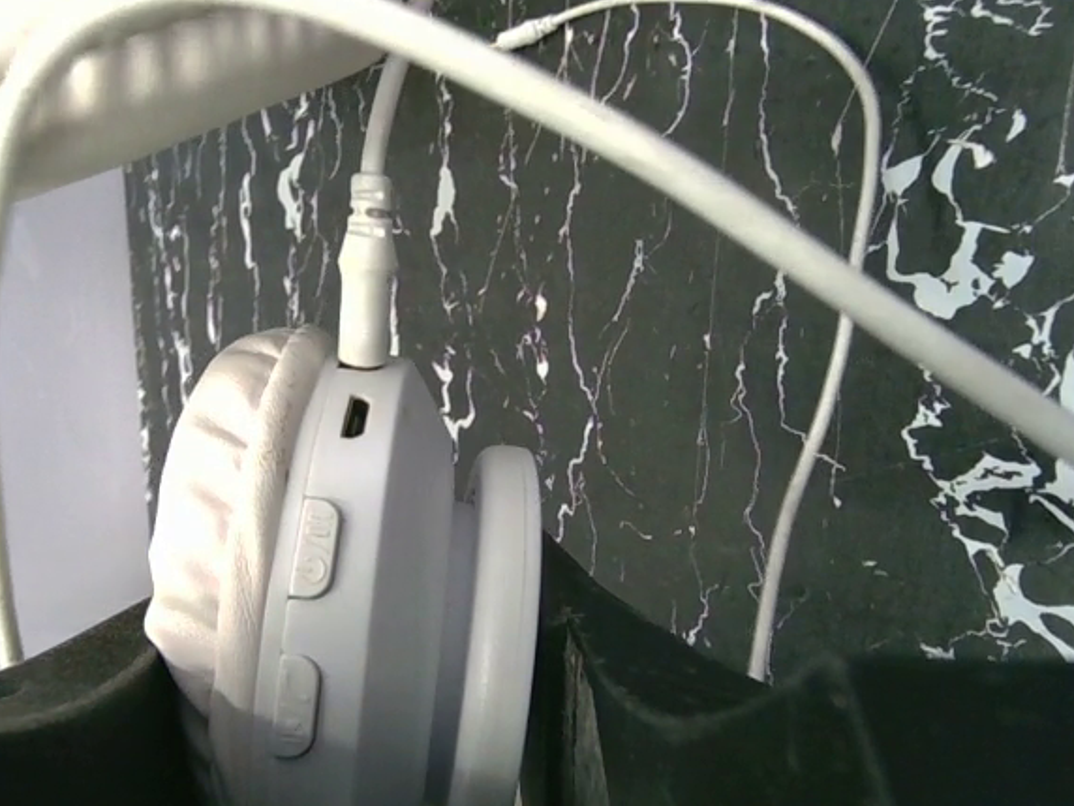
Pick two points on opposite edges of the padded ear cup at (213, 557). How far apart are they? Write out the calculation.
True size ≈ 4.3 cm
Opposite edges: (183, 694), (265, 333)
Apparent size = √((265 − 183)² + (694 − 333)²) = 370 px
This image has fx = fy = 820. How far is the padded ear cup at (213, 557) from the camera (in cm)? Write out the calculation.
Depth = focal length × true size / apparent size = 820 × 4.3 / 370 = 9.5 cm
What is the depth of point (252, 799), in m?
0.084
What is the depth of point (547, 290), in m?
0.291
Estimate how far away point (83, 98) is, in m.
0.107
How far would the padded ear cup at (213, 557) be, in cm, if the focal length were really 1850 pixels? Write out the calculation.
Depth = focal length × true size / apparent size = 1850 × 4.3 / 370 = 21.5 cm
